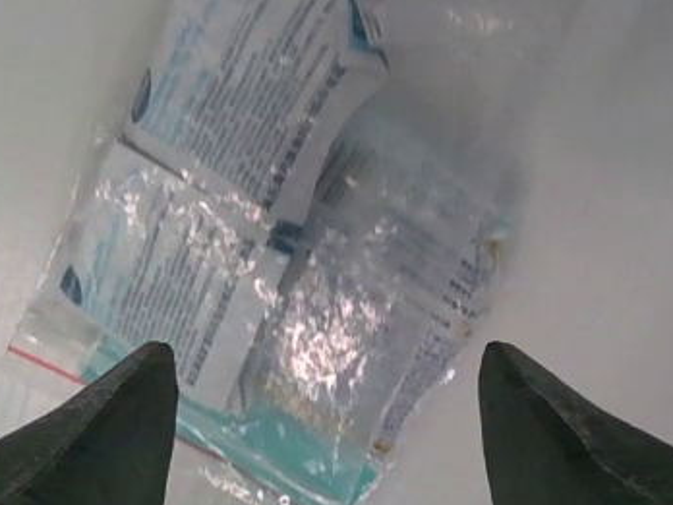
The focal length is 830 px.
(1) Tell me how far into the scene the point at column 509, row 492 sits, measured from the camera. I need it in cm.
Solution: 12 cm
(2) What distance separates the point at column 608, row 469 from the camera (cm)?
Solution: 9 cm
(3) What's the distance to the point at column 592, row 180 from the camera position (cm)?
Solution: 19 cm
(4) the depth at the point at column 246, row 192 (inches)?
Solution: 6 in
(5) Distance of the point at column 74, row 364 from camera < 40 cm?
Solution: Yep
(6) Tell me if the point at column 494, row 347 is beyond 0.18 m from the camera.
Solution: Nope
